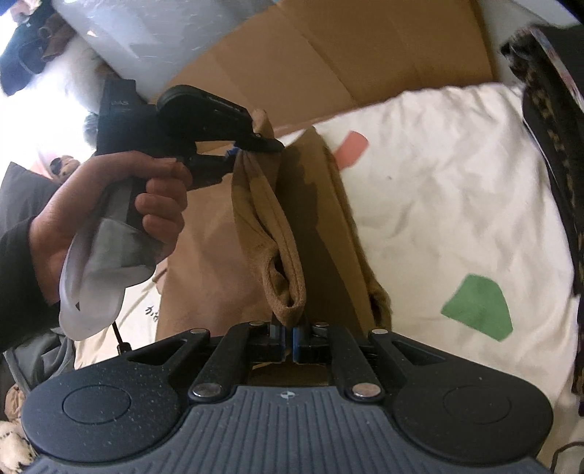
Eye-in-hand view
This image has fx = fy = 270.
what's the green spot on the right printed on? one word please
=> cloth
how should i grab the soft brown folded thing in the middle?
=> pinch it gently by the raised fold and lift slowly so it doesn't slip or tear.
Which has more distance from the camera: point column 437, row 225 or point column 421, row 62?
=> point column 421, row 62
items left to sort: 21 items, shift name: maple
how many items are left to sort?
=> there are 21 items left to sort.
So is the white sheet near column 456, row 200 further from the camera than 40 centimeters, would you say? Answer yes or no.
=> no
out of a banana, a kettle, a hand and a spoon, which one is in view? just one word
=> hand
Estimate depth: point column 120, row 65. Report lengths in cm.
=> approx. 50.1 centimeters
